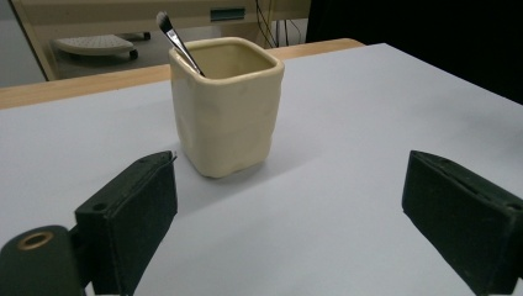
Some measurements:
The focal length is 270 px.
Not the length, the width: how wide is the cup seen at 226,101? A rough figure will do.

10 cm

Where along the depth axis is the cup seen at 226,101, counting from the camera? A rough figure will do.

20 cm

